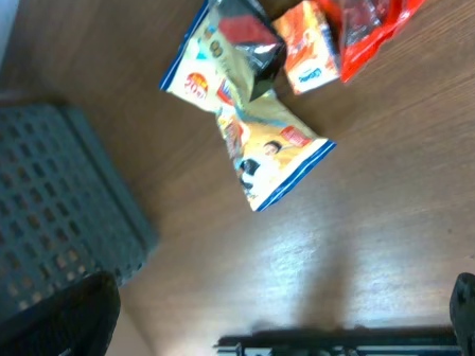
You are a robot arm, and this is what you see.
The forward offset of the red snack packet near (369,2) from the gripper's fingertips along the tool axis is 22.1 cm.
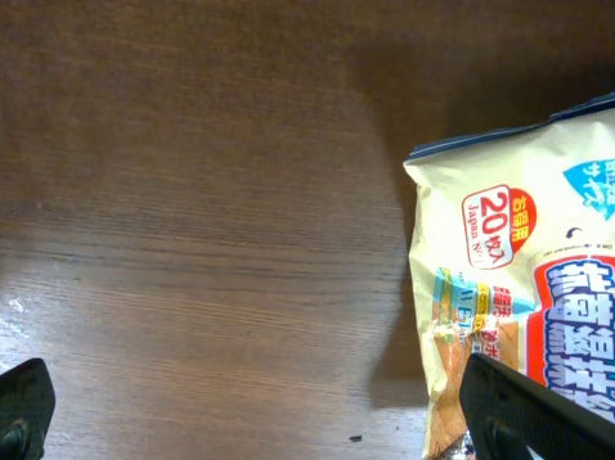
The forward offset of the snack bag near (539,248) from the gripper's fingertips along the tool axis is 9.8 cm.
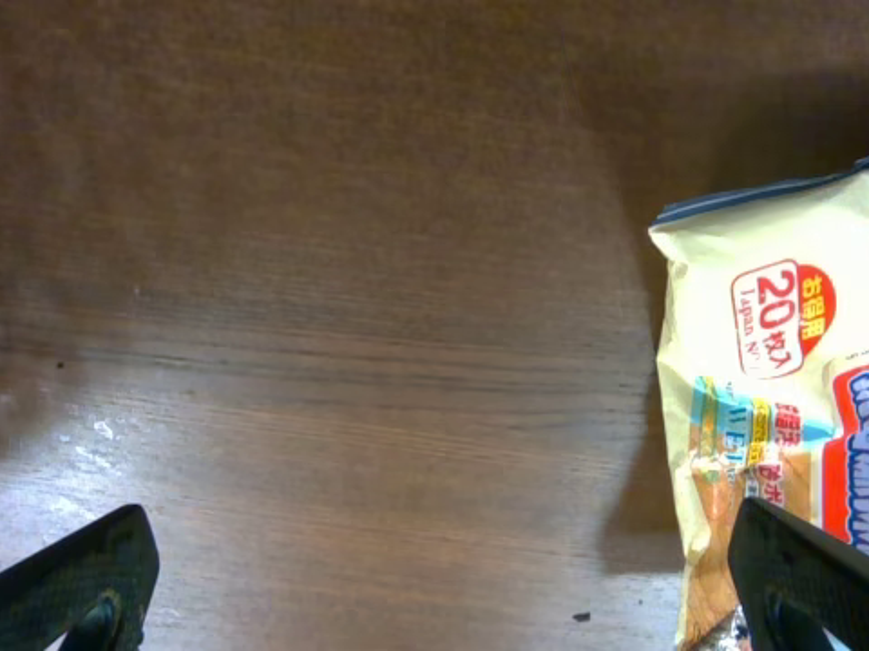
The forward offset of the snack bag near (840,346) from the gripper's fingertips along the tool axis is 9.8 cm.
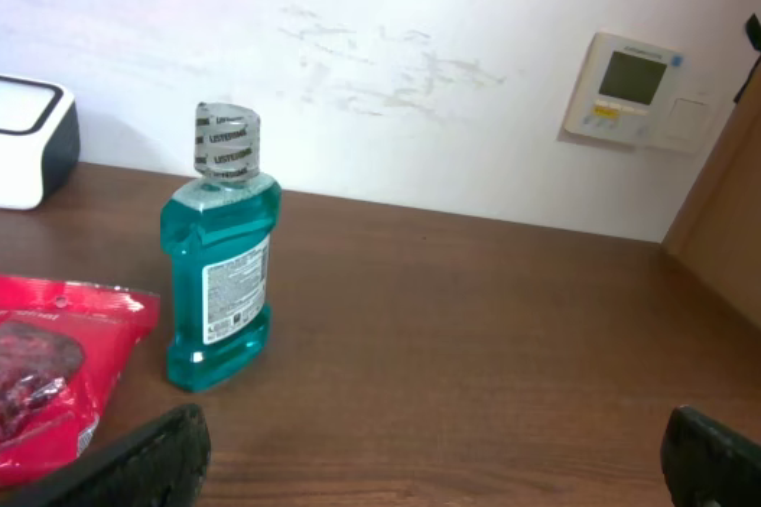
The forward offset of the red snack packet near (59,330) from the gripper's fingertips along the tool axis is 15.3 cm.
